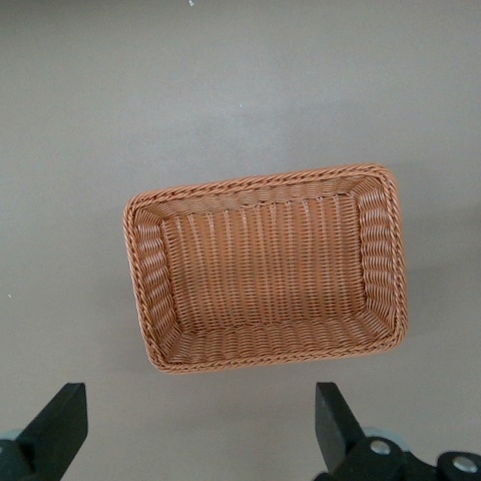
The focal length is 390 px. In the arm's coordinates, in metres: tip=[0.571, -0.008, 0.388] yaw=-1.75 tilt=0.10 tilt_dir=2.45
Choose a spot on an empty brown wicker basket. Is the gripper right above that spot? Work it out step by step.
Empty brown wicker basket: pixel (384, 252)
Going straight down, the gripper lands at: (233, 239)
Error right in the image: about 0.199 m
Error up in the image: about -0.012 m
Image right, in the arm's axes = (cos(yaw), sin(yaw)) = (cos(-1.75), sin(-1.75)) = (-0.178, -0.984)
Image up, in the arm's axes = (-sin(yaw), cos(yaw)) = (0.984, -0.178)
Move = error right * image right + error up * image up = 0.199 * (-0.178, -0.984) + (-0.012) * (0.984, -0.178) = (-0.047, -0.194) m
Target = tip + move = (0.571, -0.008) + (-0.047, -0.194) = (0.524, -0.202) m
Length of the move = sqrt((-0.047)^2 + (-0.194)^2) = 0.200 m
Lined up (within 0.02 m)? 0.200 >= 0.02, so no
